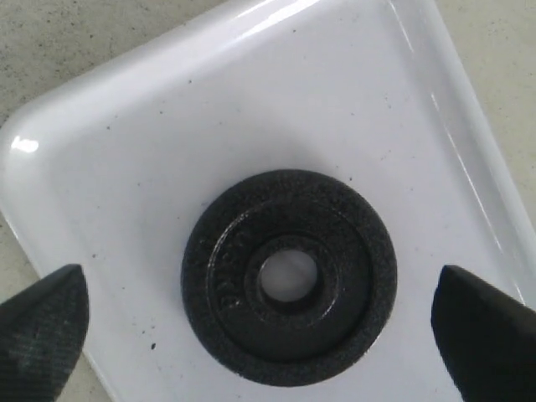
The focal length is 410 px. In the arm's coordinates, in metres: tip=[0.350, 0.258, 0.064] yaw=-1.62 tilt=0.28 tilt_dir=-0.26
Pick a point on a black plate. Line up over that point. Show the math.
Black plate: at (290, 275)
Going straight down, the gripper lands at: (255, 248)
Gap right in the picture ≈ 0.016 m
Gap up in the picture ≈ -0.014 m
Picture right, in the arm's axes = (cos(yaw), sin(yaw)) = (cos(-1.62), sin(-1.62)) = (-0.049, -0.999)
Picture up, in the arm's axes = (-sin(yaw), cos(yaw)) = (0.999, -0.049)
Move = gap right × picture right + gap up × picture up = 0.016 × (-0.049, -0.999) + (-0.014) × (0.999, -0.049) = (-0.015, -0.015) m
Goal = tip + move = (0.350, 0.258) + (-0.015, -0.015) = (0.335, 0.243) m
Length of the move = √((-0.015)² + (-0.015)²) = 0.021 m
Lined up already (within 0.02 m)? 0.021 ≥ 0.02, so no
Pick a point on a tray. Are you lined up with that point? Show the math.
Tray: at (250, 100)
Going straight down, the gripper lands at: (255, 248)
Gap right in the picture ≈ -0.003 m
Gap up in the picture ≈ 0.063 m
Picture right, in the arm's axes = (cos(yaw), sin(yaw)) = (cos(-1.62), sin(-1.62)) = (-0.049, -0.999)
Picture up, in the arm's axes = (-sin(yaw), cos(yaw)) = (0.999, -0.049)
Move = gap right × picture right + gap up × picture up = -0.003 × (-0.049, -0.999) + 0.063 × (0.999, -0.049) = (0.063, 0.000) m
Goal = tip + move = (0.350, 0.258) + (0.063, 0.000) = (0.413, 0.258) m
Length of the move = √(0.063² + 0.000²) = 0.063 m
Lined up (within 0.02 m)? 0.063 ≥ 0.02, so no
